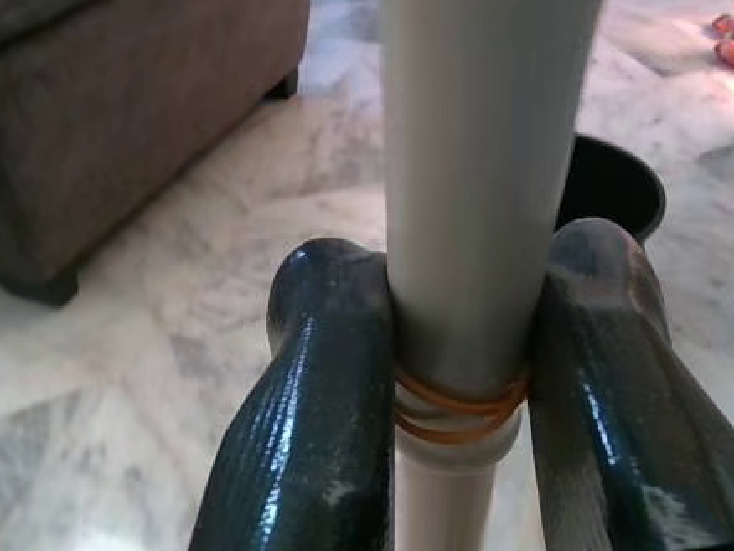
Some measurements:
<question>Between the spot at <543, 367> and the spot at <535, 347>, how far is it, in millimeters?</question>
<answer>Roughly 8 millimeters.</answer>
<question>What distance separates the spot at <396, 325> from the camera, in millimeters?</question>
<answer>Around 90 millimeters.</answer>
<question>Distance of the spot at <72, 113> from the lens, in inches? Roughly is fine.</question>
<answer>I'd estimate 39 inches.</answer>
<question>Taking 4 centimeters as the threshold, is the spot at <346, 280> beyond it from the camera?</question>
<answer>yes</answer>
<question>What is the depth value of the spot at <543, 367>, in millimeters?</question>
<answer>79 millimeters or so.</answer>
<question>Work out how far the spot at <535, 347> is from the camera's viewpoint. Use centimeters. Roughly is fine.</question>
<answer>Somewhere near 9 centimeters.</answer>
